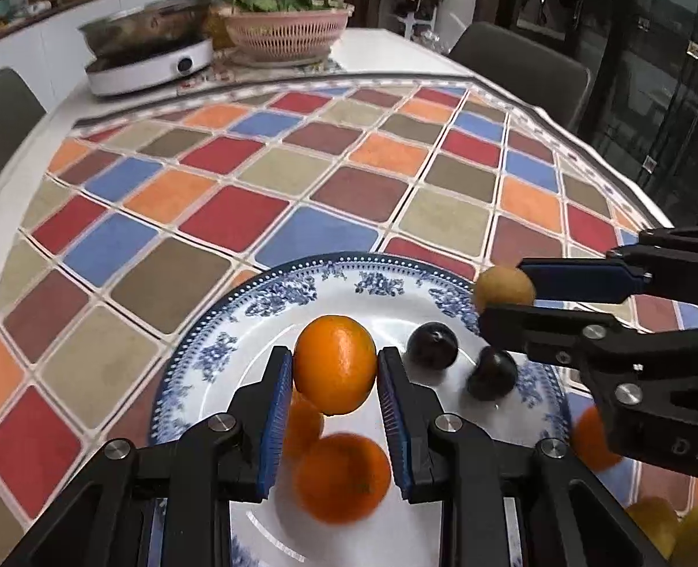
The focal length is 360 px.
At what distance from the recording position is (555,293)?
0.129 metres

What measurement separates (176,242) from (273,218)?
0.077 m

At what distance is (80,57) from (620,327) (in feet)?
6.372

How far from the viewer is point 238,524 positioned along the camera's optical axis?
125 millimetres

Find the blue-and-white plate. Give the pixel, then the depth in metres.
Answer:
(222, 336), 0.183 metres

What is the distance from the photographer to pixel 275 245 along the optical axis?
0.246m

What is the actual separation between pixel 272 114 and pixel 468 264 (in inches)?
11.73

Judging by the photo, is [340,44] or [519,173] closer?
[519,173]

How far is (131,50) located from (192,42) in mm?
109

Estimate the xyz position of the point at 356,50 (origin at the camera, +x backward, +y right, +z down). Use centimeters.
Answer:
(-65.2, 2.1, -50.5)

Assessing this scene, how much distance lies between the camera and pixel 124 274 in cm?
21.7

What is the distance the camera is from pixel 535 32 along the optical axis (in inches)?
59.61

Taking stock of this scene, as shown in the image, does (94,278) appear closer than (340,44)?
Yes

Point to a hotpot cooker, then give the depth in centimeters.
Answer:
(147, 48), 41.0 centimeters

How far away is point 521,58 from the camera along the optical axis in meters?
0.568

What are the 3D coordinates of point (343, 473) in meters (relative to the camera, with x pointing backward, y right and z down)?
(-0.120, -0.002, 0.072)

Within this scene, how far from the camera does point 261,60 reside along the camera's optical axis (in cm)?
50.9

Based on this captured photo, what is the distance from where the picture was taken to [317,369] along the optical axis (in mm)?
107

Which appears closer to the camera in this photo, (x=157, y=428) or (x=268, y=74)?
(x=157, y=428)
